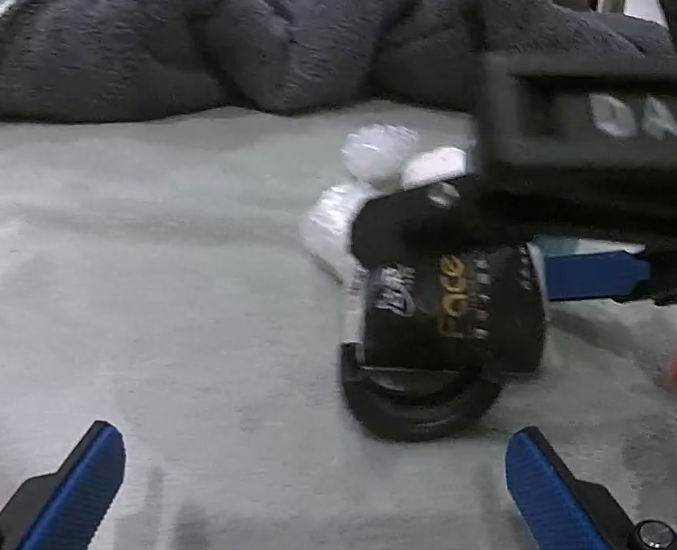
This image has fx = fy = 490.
- farther from camera: point 279,293 or point 607,415?
- Point 279,293, I'd say.
- Distance of point 189,455 from the lens?
- 140 mm or so.
- Camera-wise, point 281,396 or point 161,539, which is closer?
- It looks like point 161,539 is nearer.
- How far into the scene is point 414,493, counting from the camera?
- Roughly 132 mm from the viewpoint.
- What's the depth to point 61,364?
- 170 mm or so.
